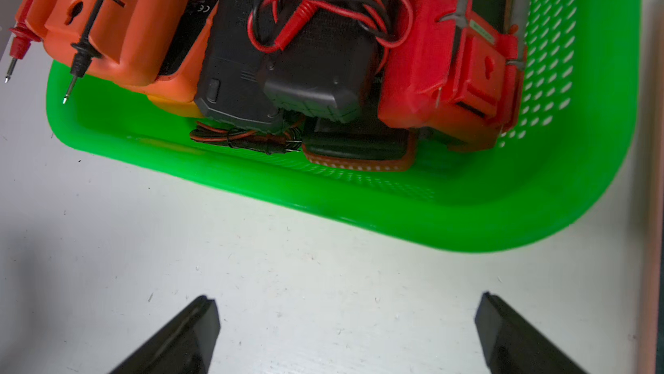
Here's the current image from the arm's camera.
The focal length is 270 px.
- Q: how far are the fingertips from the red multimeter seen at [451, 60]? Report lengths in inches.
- 4.6 inches
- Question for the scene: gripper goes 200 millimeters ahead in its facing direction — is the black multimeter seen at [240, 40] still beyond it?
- No
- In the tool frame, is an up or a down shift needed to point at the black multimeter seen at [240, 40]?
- Up
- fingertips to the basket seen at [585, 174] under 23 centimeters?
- Yes
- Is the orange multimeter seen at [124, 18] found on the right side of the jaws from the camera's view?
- No
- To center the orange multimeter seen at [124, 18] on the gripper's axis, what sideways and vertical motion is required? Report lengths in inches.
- Left: 5.3 inches, up: 3.3 inches
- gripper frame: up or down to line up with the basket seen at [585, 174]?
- Up
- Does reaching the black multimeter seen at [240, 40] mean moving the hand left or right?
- Left
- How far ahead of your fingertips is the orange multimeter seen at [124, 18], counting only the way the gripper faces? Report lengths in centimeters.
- 11.7 centimeters
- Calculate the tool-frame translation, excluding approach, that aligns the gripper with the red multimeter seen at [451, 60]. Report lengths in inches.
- Right: 2.1 inches, up: 2.6 inches
